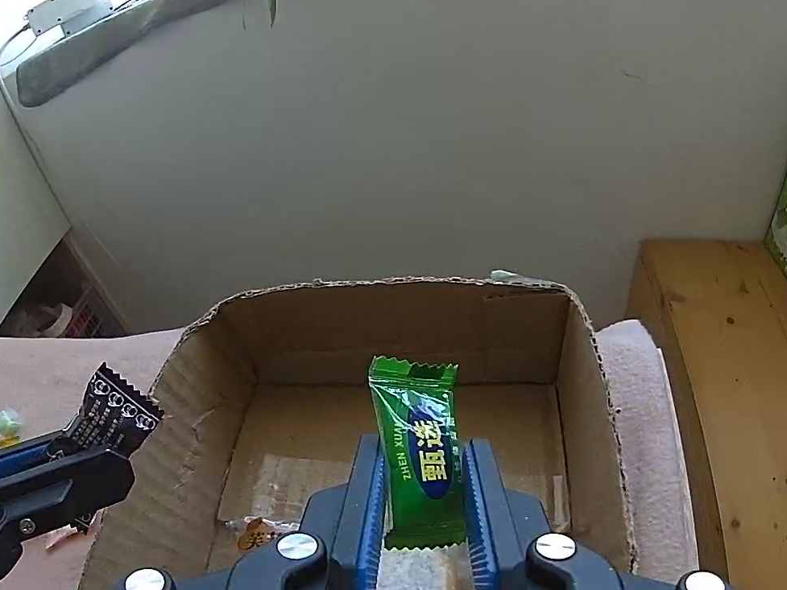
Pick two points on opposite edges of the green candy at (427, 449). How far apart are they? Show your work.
Actual size ≈ 1.8 cm
Opposite edges: (384, 452), (458, 448)
Apparent size = √((458 − 384)² + (452 − 448)²) = 74 px
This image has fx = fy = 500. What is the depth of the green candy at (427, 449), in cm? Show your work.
Depth = focal length × actual size ÷ apparent size = 500 × 1.8 ÷ 74 = 12.2 cm
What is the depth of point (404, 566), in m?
0.140
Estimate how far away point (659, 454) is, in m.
0.199
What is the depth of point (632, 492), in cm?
19.0
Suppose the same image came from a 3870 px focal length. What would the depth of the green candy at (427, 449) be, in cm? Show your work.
Depth = focal length × actual size ÷ apparent size = 3870 × 1.8 ÷ 74 = 94.1 cm
